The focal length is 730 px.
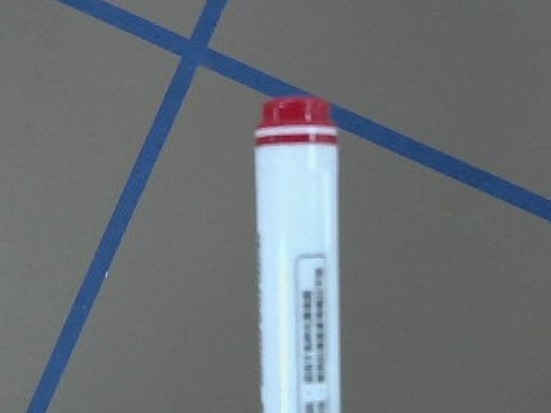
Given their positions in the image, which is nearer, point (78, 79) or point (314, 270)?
point (314, 270)

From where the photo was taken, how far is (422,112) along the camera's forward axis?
0.385 m

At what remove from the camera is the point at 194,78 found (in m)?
0.391

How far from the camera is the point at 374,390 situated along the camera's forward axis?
0.388m

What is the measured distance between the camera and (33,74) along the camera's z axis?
39.6cm

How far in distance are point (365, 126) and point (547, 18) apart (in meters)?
0.106

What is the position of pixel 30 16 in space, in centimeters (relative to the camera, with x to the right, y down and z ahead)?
(-13.3, -10.3, 39.6)

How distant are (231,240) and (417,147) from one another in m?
0.109

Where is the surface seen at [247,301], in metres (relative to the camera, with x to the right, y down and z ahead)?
(-0.015, 0.051, 0.391)

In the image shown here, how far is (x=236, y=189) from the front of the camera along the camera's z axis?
0.391 m

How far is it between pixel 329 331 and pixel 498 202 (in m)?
0.280

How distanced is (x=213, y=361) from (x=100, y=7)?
20.1 cm

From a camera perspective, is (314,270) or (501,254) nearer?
(314,270)

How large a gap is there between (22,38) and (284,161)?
1.041ft

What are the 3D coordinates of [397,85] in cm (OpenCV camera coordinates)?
(6.3, -6.3, 38.6)

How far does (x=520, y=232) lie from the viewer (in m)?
0.383

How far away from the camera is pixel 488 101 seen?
383mm

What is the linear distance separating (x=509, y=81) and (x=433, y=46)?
0.042 m

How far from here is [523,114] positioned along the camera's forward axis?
15.04 inches

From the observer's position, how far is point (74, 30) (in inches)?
15.54
